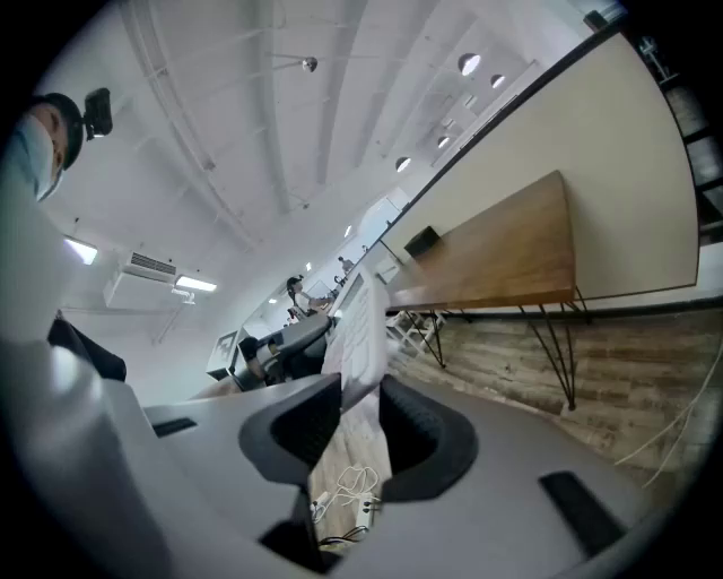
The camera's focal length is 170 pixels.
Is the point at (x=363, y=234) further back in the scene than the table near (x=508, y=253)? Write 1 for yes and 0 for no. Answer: 1
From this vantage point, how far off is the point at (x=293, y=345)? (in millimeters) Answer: 200 mm
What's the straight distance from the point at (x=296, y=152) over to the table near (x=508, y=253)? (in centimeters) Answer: 402.8 cm
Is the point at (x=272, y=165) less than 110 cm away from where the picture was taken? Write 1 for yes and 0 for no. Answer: 0
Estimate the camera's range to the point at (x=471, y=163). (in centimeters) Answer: 55.0 cm
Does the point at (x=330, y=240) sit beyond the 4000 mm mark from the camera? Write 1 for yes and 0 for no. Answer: 1
